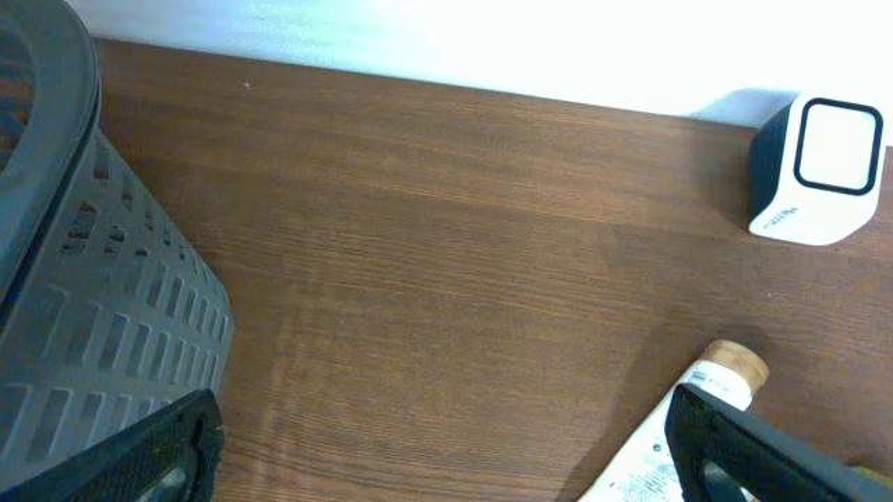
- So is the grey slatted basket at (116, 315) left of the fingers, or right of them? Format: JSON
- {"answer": "left"}
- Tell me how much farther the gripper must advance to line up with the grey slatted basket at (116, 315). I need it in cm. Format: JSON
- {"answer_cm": 11.4}
